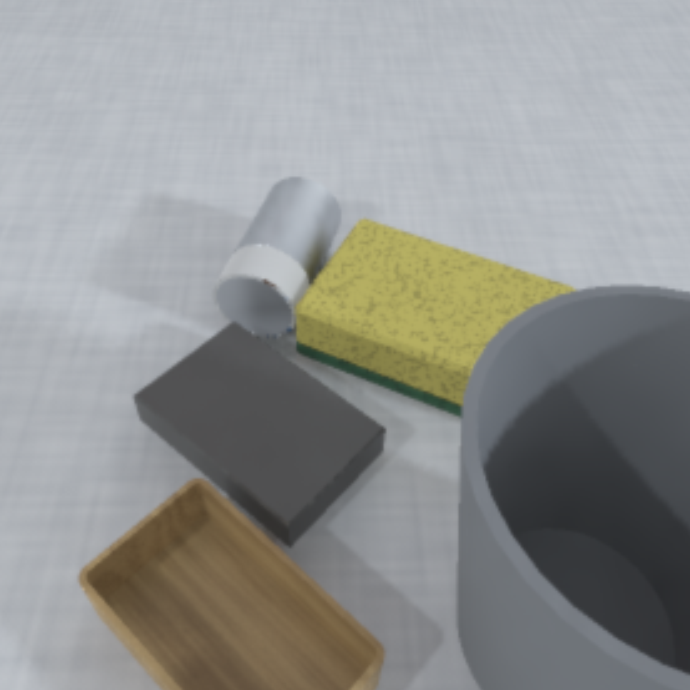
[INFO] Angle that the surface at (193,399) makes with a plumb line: 90°
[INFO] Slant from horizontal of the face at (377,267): 0°
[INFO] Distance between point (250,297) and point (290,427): 0.06m
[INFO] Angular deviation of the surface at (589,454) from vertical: 9°
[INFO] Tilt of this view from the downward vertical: 41°
